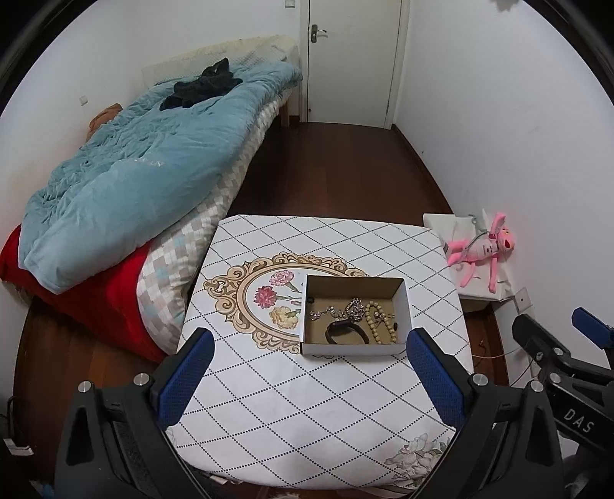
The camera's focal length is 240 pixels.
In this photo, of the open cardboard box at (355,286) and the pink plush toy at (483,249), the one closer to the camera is the open cardboard box.
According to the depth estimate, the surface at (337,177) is 1488 millimeters from the camera.
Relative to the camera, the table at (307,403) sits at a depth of 333 millimeters.
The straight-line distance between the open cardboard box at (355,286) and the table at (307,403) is 223 millimeters.
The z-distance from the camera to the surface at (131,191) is 403 millimeters.
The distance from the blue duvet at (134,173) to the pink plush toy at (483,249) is 1195 millimeters.
